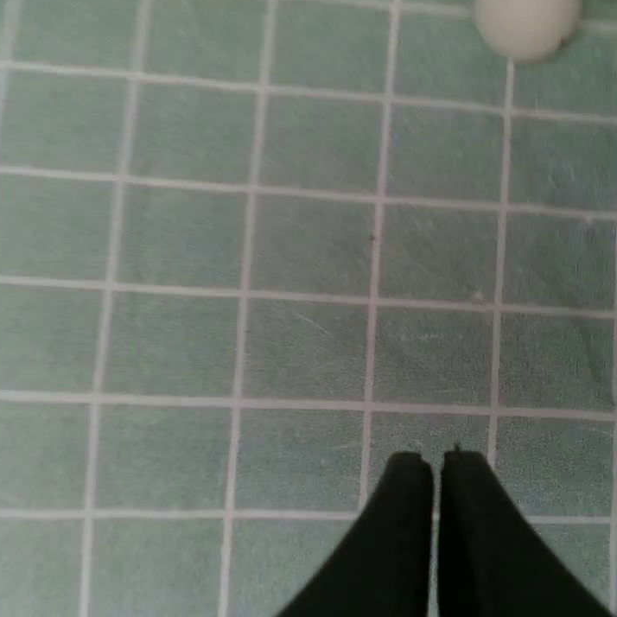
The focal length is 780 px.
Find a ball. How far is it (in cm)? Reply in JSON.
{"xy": [527, 25], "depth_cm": 29.1}
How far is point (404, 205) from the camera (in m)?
0.299
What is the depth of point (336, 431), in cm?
28.6
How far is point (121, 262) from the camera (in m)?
0.282
